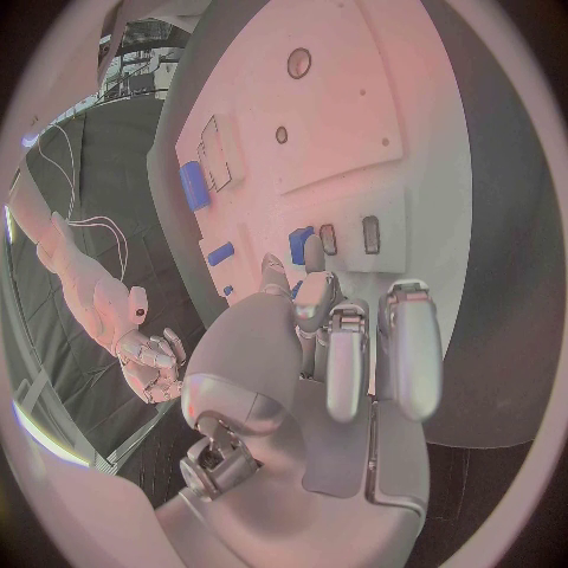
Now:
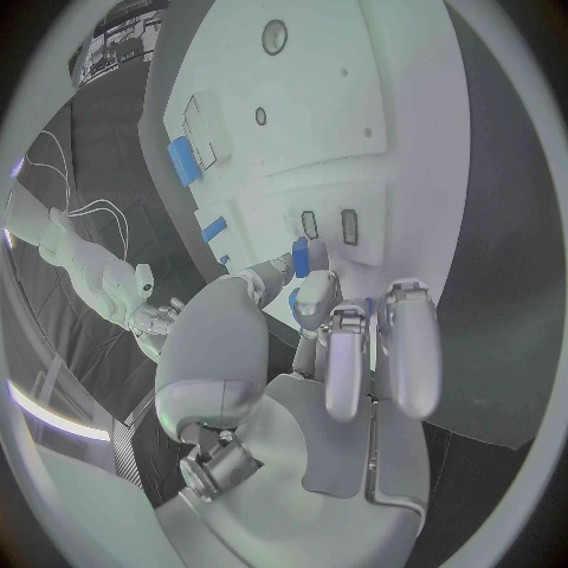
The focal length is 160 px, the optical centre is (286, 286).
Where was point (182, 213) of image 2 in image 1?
[185, 248]
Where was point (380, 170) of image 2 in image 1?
[397, 177]
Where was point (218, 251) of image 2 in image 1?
[221, 282]
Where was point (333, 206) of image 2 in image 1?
[353, 215]
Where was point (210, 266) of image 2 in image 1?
[209, 302]
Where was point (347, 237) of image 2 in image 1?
[368, 246]
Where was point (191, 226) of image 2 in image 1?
[193, 260]
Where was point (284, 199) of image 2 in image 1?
[301, 216]
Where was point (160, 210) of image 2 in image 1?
[161, 245]
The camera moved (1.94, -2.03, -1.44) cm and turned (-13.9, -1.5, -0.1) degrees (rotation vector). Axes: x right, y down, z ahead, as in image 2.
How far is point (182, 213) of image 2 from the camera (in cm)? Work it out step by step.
Match in image 1: (185, 248)
Lens distortion: too large to triangulate
Estimated depth ≈ 40.0 cm
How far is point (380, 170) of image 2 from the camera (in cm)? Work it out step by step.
Match in image 1: (397, 177)
Lens distortion: too large to triangulate
Estimated depth ≈ 8.1 cm
